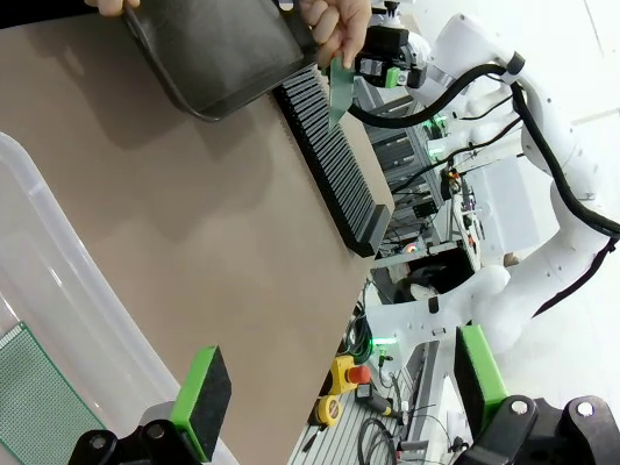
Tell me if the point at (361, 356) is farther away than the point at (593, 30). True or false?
False

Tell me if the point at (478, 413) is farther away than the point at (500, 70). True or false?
False

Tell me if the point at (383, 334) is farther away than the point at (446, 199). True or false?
False

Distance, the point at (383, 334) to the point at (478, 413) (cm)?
98.7cm

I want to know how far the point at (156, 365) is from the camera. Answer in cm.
26.2cm

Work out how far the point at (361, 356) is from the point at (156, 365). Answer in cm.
79.0cm

